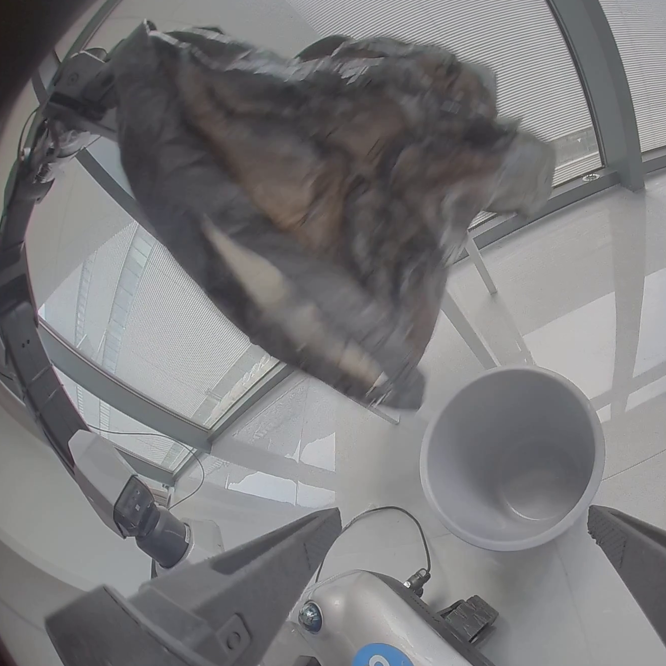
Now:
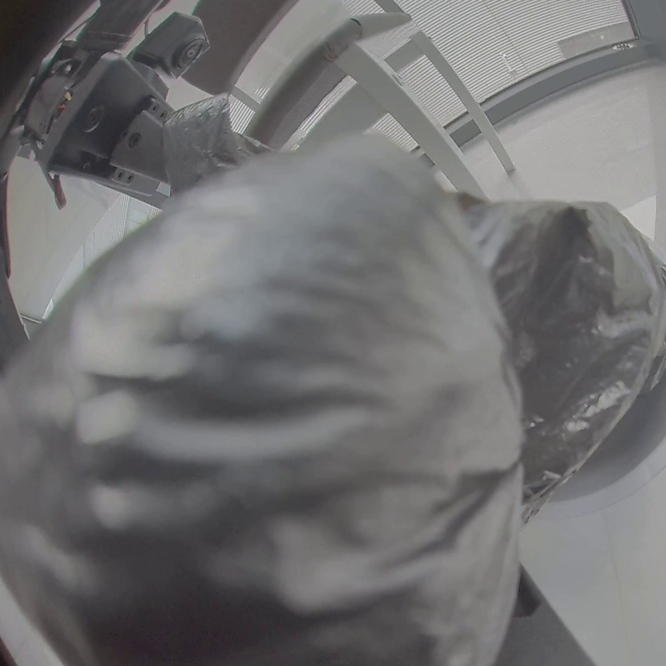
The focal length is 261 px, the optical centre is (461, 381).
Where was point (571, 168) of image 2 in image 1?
[540, 296]
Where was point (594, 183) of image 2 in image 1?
[557, 310]
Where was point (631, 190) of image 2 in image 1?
[584, 317]
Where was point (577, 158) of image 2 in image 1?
[545, 286]
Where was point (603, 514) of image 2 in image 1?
[563, 570]
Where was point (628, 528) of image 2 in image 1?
[584, 580]
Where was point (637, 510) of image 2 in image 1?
[590, 565]
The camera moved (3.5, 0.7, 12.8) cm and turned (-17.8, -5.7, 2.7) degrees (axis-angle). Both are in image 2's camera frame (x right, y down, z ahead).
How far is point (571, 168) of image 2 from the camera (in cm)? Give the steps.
Match in image 1: (540, 296)
Lens distortion: too large to triangulate
Estimated depth ≈ 44.9 cm
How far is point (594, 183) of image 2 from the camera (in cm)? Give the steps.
Match in image 1: (557, 310)
Lens distortion: too large to triangulate
Estimated depth ≈ 41.5 cm
